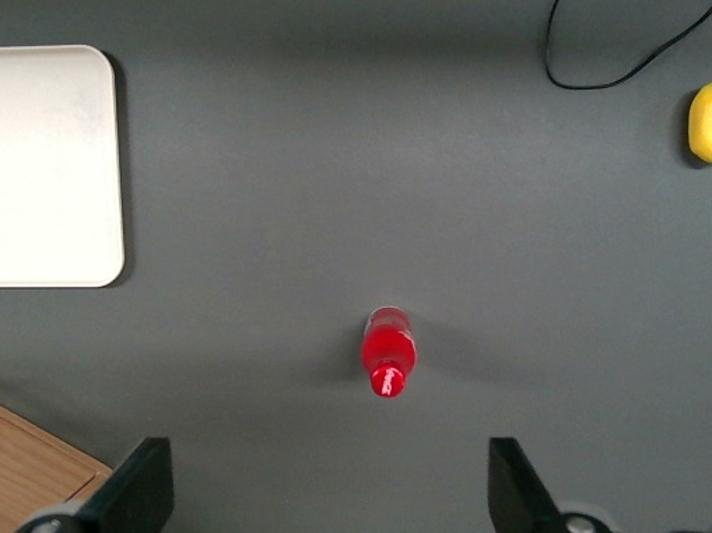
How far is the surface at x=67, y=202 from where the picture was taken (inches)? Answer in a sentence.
Looking through the camera, the surface at x=67, y=202 is about 24.2 in away.
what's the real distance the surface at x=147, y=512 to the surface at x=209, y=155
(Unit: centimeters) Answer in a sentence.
The surface at x=147, y=512 and the surface at x=209, y=155 are 51.8 cm apart.
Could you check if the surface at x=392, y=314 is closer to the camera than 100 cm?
yes
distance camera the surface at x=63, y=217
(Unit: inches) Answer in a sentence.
The camera is separated from the surface at x=63, y=217 by 24.2 in.
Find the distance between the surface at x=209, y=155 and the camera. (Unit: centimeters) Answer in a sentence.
The camera is separated from the surface at x=209, y=155 by 59.9 cm.
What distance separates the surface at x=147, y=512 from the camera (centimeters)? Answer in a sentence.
In camera coordinates, the surface at x=147, y=512 has a depth of 12.8 cm.
